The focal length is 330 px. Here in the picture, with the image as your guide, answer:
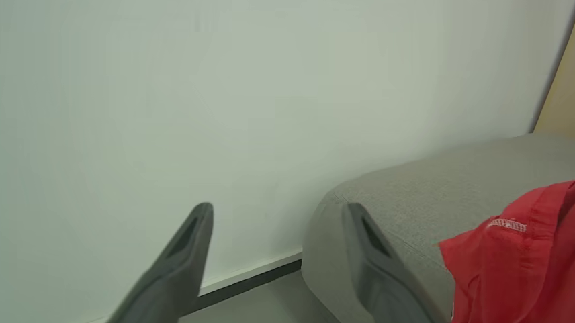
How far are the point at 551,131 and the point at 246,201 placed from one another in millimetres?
1177

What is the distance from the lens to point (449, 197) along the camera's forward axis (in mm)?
572

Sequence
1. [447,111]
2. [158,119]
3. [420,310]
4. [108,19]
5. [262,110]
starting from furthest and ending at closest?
[447,111], [262,110], [158,119], [108,19], [420,310]

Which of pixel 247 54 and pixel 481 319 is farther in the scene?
pixel 247 54

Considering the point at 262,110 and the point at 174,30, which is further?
the point at 262,110

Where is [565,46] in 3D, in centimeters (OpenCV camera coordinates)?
(97.4, -40.3, 117.8)

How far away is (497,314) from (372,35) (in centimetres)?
61.3

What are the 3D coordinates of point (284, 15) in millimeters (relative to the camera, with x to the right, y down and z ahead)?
(-6, -254, 596)

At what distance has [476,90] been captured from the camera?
41.16 inches

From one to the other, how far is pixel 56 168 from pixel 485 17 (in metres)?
1.077

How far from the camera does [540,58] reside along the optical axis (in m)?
1.208

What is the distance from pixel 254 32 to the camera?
1.882ft

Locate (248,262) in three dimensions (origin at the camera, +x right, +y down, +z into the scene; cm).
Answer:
(-9.1, 23.5, 73.2)

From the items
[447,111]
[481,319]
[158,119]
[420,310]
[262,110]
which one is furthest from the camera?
[447,111]

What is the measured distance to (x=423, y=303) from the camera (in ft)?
0.231

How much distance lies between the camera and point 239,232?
2.259ft

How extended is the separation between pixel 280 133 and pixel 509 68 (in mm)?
905

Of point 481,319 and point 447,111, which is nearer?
point 481,319

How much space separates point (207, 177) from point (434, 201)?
0.407m

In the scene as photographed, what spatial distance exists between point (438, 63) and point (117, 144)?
0.800 metres

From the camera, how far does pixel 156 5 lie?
1.566ft

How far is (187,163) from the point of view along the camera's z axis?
1.882 ft

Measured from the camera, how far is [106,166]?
49.8 centimetres
